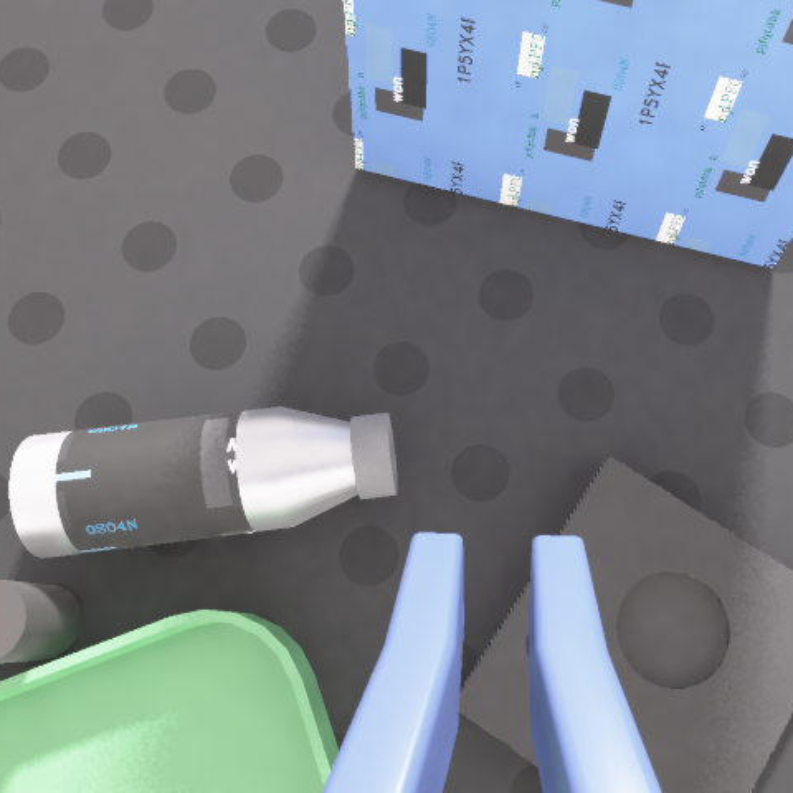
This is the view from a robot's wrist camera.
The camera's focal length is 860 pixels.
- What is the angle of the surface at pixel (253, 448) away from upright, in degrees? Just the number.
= 82
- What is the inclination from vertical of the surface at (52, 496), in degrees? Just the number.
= 77
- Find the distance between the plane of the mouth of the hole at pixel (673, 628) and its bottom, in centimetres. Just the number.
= 0.4
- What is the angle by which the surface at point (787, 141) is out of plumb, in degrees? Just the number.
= 14
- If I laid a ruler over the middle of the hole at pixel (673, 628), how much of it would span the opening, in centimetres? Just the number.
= 4.0
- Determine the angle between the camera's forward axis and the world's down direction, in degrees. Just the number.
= 16
